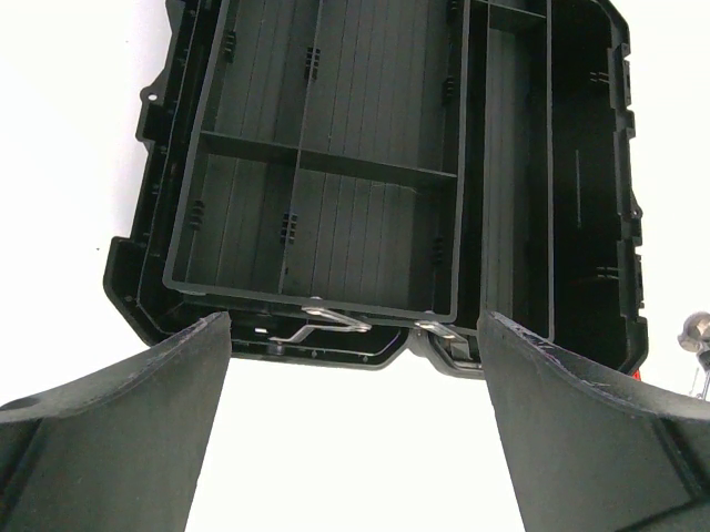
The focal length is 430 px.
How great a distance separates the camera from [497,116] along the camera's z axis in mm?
374

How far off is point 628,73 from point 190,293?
501mm

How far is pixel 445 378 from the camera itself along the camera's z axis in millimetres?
457

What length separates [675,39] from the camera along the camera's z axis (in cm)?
59.9

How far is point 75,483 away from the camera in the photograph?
68mm

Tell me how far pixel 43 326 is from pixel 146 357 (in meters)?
0.330

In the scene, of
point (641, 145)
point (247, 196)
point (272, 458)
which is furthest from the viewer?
point (641, 145)

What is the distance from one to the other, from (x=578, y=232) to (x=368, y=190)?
296 millimetres

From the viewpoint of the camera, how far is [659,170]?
627mm

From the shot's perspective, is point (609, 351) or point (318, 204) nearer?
point (318, 204)

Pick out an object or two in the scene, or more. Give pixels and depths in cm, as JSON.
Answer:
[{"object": "toolbox", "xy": [533, 166], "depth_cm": 36.5}]

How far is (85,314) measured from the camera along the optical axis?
36.5cm

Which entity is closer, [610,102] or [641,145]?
[610,102]

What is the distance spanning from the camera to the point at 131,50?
0.419 meters

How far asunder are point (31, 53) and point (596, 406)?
51.1 centimetres

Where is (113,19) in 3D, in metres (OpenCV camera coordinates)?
(-0.240, -0.244, 0.419)

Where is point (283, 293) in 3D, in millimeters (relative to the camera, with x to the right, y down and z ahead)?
(-43, 14, 249)

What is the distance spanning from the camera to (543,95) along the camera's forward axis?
0.367 m
